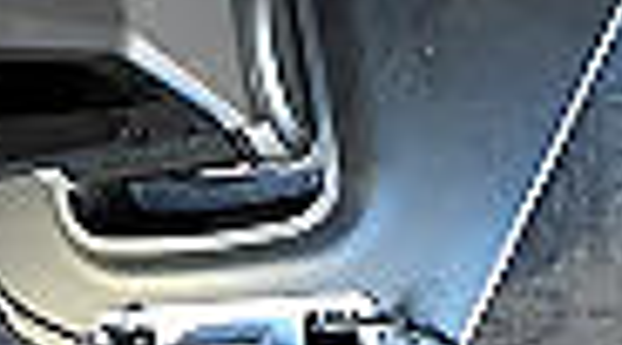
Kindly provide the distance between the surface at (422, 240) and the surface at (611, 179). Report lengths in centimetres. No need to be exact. Approx. 36 centimetres
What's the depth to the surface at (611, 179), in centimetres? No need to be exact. Approx. 63 centimetres
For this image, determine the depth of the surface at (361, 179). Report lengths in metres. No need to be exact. Approx. 0.40 metres
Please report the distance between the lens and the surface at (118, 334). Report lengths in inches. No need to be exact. Approx. 18 inches
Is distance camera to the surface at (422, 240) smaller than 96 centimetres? Yep
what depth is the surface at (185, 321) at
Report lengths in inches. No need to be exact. Approx. 17 inches
